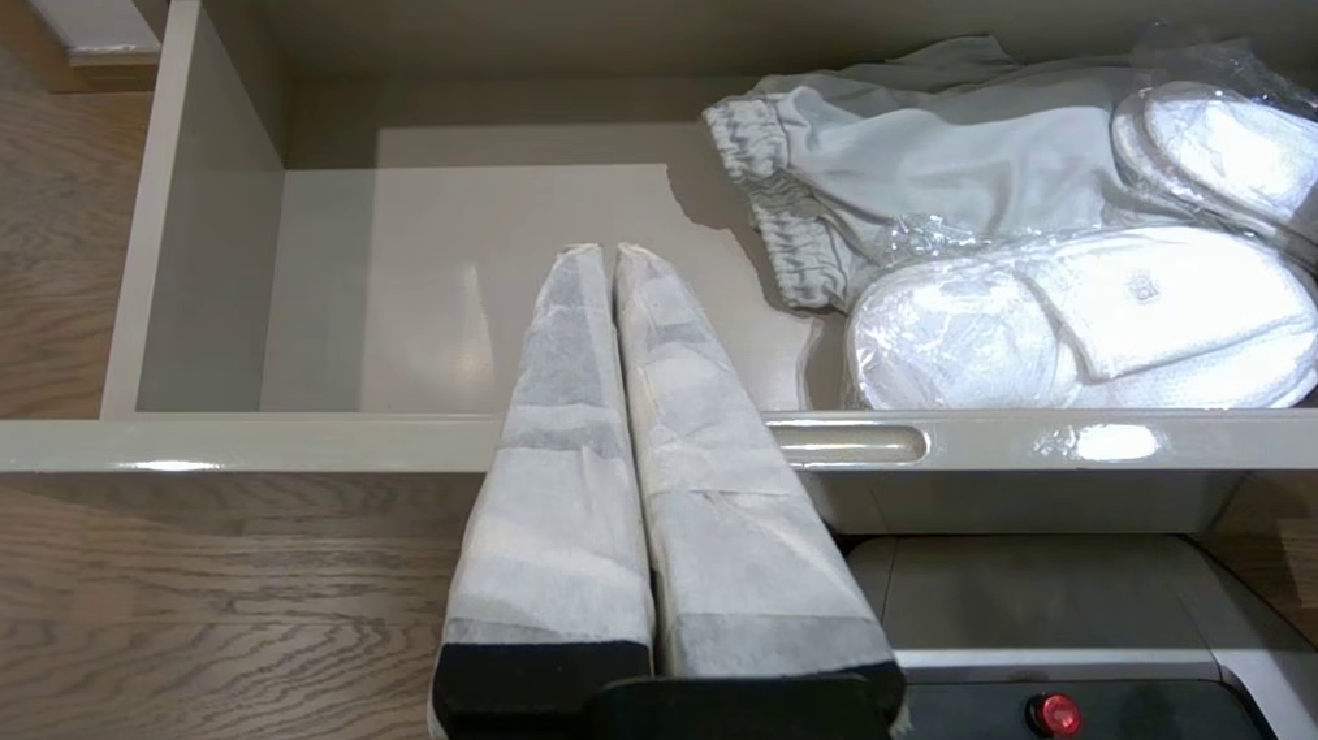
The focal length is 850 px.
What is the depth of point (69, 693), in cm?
82.8
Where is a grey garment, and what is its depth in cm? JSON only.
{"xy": [950, 134], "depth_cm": 52.1}
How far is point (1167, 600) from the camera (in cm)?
58.7
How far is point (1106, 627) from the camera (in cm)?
56.7
